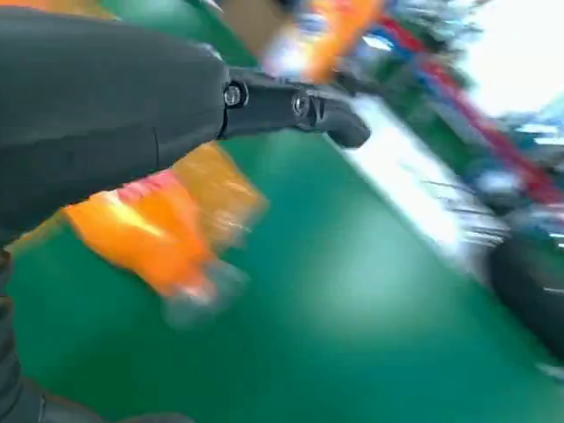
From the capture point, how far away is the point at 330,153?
0.659 meters

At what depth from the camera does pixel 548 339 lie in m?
0.686

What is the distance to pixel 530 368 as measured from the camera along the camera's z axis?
584 mm

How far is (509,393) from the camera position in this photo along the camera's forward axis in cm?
49.8

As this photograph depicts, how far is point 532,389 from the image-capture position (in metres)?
0.543

